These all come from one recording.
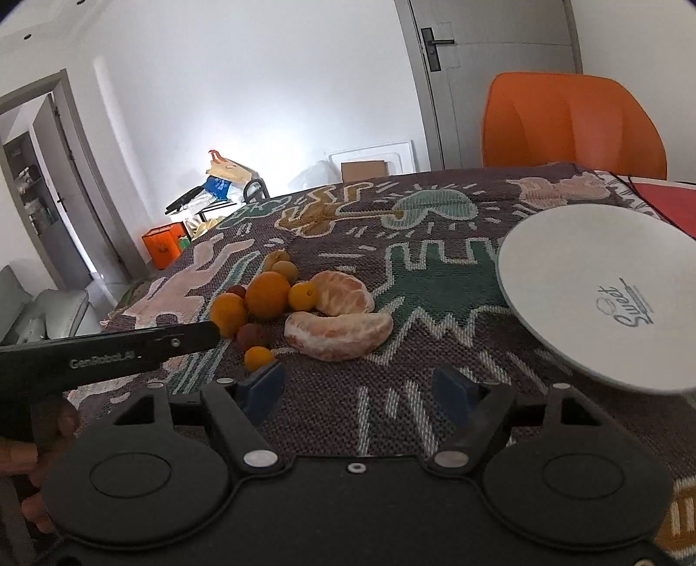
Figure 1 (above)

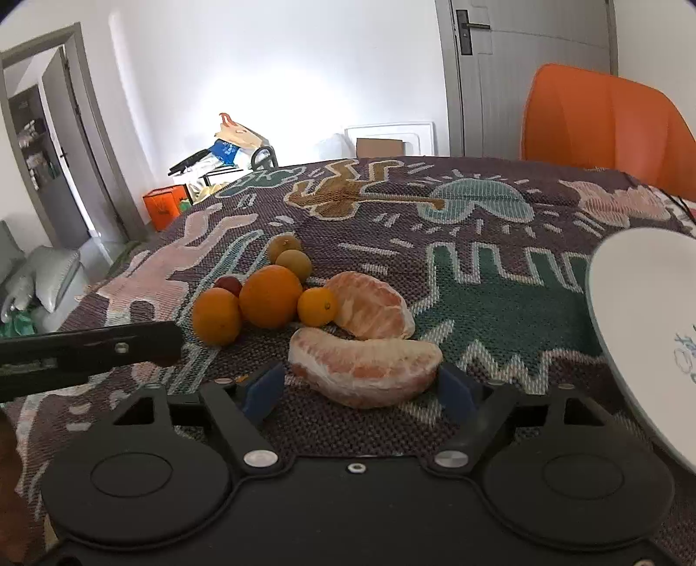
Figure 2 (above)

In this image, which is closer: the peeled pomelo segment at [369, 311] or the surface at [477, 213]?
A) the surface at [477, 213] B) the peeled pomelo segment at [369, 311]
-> B) the peeled pomelo segment at [369, 311]
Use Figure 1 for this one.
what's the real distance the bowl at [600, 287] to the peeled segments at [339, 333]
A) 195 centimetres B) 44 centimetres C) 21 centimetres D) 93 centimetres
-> C) 21 centimetres
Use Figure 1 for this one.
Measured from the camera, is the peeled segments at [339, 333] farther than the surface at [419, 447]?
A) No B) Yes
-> B) Yes
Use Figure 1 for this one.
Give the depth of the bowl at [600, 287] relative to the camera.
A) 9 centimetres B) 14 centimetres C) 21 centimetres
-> C) 21 centimetres
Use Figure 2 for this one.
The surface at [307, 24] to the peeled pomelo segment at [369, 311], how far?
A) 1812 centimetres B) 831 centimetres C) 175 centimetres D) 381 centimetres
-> C) 175 centimetres
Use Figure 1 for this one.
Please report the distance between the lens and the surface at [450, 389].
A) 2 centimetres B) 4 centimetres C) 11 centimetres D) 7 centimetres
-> C) 11 centimetres
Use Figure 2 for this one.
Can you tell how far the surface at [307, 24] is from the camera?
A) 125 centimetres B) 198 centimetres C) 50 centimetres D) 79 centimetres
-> A) 125 centimetres
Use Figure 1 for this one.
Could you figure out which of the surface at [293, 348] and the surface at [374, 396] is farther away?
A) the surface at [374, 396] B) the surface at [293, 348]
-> B) the surface at [293, 348]
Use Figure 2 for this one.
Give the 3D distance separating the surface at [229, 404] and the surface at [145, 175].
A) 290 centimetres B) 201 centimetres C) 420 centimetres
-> A) 290 centimetres
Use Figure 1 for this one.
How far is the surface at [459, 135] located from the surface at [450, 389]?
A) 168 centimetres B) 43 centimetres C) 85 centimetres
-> A) 168 centimetres
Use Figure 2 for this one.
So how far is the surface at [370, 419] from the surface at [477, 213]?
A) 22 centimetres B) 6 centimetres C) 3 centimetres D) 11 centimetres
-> A) 22 centimetres
